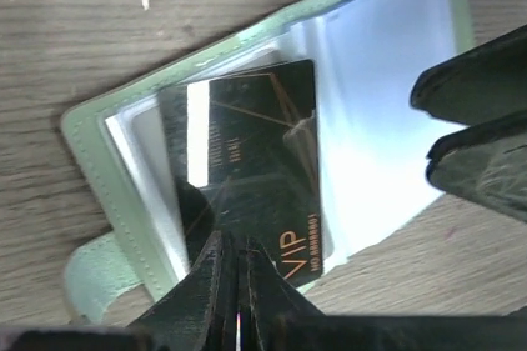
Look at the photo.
What lateral offset do the fingertips have to make up to be aligned with the card holder located at <397, 19>? Right: 0.06 metres
How much space is there between your fingertips and the dark credit card? 0.04 metres
